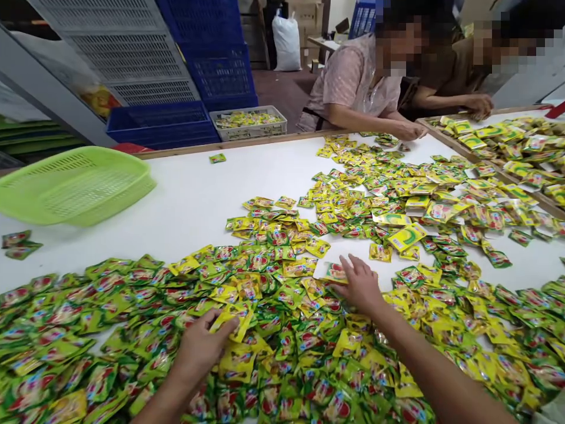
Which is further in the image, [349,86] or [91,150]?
[91,150]

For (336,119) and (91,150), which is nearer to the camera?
(336,119)

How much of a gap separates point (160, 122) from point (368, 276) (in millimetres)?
2086

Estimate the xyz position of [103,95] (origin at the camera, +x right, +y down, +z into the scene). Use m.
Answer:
(-1.204, -1.061, 1.451)

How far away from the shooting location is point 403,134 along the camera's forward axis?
0.642 m

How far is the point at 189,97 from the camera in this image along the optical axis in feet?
5.042

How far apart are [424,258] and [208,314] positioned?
545 mm

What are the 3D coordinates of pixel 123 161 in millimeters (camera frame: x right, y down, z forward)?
(-527, -226, 704)

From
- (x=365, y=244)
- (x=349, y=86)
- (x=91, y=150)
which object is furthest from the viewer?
(x=91, y=150)

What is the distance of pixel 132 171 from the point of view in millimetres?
698

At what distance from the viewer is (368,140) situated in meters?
0.825

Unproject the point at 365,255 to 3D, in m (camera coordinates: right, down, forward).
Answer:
(0.232, 0.161, 0.484)

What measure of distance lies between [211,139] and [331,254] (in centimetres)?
160.3

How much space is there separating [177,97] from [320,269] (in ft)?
6.338

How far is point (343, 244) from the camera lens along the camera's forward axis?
0.511m

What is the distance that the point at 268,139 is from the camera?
80.2cm

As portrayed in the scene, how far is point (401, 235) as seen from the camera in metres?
0.476

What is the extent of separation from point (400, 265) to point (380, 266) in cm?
5.6

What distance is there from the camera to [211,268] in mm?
486

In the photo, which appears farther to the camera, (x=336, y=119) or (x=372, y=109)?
(x=372, y=109)

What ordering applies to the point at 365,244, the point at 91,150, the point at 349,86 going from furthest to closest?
1. the point at 91,150
2. the point at 349,86
3. the point at 365,244

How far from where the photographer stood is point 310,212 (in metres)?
0.591

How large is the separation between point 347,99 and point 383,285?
2.756ft
